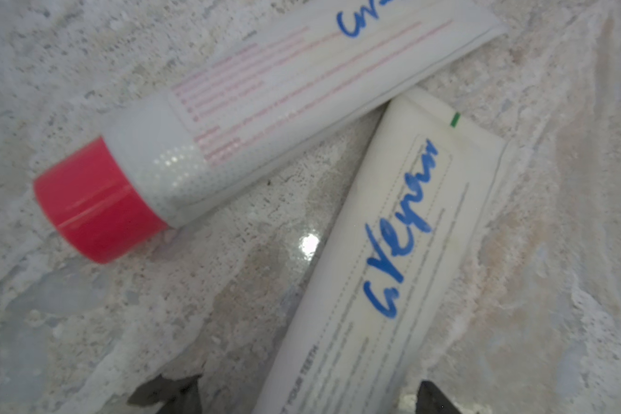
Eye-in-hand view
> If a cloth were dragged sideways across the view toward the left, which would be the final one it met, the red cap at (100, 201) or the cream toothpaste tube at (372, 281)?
the red cap
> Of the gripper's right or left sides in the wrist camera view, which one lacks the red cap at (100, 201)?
right
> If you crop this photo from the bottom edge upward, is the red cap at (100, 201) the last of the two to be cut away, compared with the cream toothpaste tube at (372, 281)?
yes
